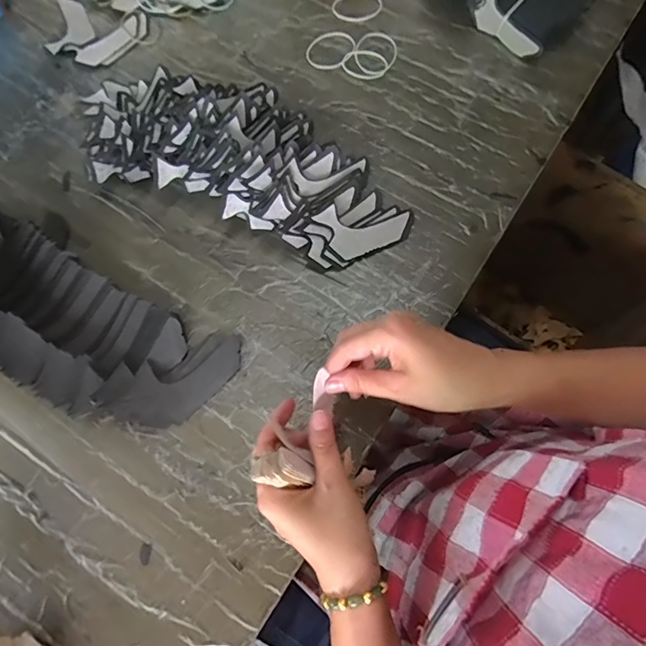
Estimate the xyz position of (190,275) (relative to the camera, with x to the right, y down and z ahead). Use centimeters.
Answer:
(-13.5, -4.9, 46.0)

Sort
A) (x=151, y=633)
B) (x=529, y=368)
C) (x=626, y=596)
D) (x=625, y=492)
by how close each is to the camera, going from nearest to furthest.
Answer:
(x=626, y=596) → (x=625, y=492) → (x=529, y=368) → (x=151, y=633)

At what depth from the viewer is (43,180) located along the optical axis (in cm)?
49.5

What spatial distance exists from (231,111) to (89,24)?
0.260 metres

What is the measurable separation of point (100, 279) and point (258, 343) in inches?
6.61

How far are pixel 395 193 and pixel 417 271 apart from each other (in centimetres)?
9.4

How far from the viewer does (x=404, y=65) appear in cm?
54.3

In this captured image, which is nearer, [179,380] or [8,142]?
[179,380]

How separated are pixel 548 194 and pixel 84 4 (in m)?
0.715

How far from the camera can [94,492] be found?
1.290 feet

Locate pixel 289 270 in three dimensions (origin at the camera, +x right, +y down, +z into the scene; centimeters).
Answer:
(-3.5, -5.4, 46.2)

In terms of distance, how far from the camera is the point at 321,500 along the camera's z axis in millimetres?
316

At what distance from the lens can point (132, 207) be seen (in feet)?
1.594

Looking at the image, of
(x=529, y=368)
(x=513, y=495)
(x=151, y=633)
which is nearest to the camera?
(x=513, y=495)

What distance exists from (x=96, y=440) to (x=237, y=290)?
18.8cm

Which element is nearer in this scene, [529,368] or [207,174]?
[529,368]

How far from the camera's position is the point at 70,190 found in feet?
1.615

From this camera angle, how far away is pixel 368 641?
287mm

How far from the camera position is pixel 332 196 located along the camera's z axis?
46.2 centimetres

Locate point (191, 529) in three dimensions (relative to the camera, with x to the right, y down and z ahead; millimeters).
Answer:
(-111, 175, 382)

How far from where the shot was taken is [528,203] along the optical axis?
2.554 feet

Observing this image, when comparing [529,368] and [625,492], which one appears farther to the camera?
[529,368]

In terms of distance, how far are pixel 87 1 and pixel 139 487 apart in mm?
595
